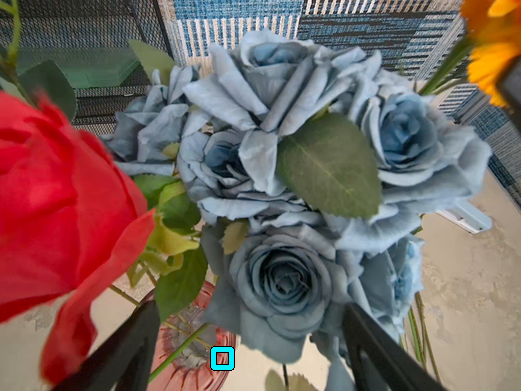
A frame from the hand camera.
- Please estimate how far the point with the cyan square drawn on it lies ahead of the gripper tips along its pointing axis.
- 4.6 centimeters
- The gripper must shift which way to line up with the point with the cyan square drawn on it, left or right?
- left
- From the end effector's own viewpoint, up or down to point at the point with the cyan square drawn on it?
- down
